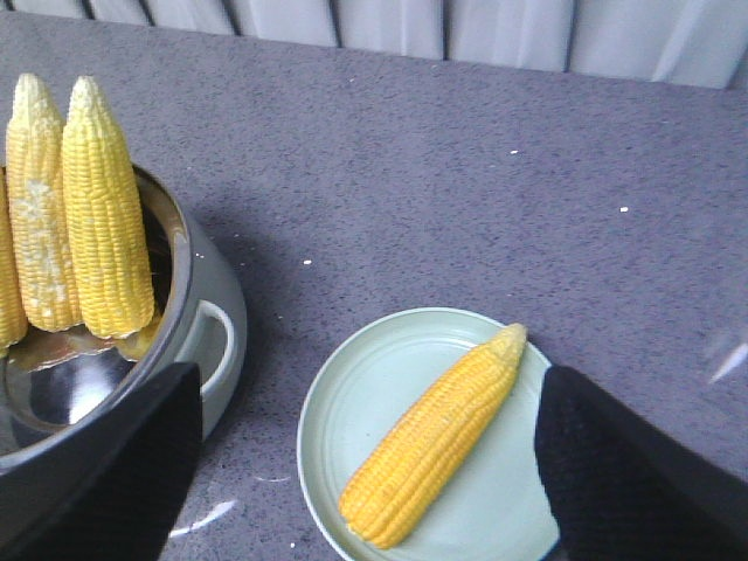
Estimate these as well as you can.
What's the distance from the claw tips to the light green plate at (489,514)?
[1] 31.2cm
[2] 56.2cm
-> [1]
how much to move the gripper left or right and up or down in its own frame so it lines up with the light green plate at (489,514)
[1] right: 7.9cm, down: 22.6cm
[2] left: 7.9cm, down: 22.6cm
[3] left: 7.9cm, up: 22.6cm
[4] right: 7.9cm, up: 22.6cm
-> [1]
